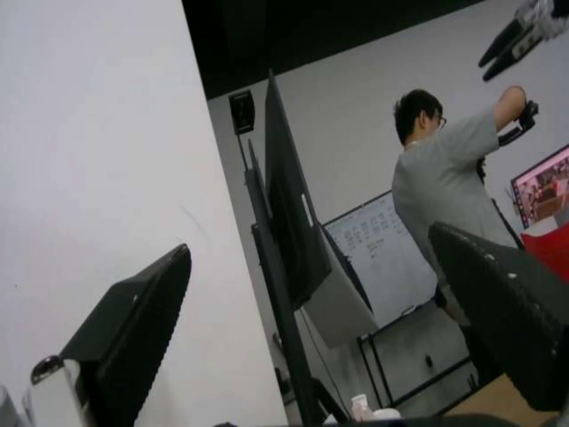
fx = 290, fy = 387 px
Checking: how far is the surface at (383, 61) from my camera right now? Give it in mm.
3707 millimetres
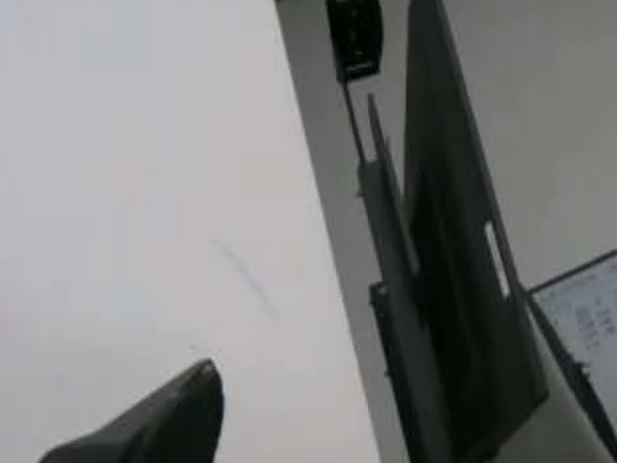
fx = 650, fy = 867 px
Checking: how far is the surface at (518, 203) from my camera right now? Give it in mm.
3110 millimetres
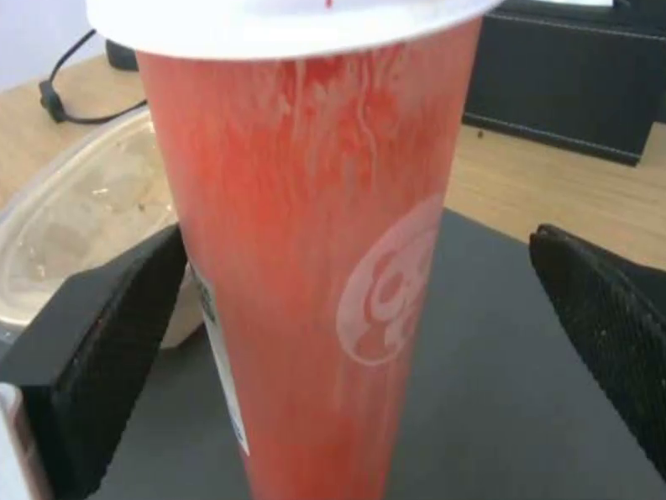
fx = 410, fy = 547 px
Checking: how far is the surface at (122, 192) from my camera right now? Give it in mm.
298 millimetres
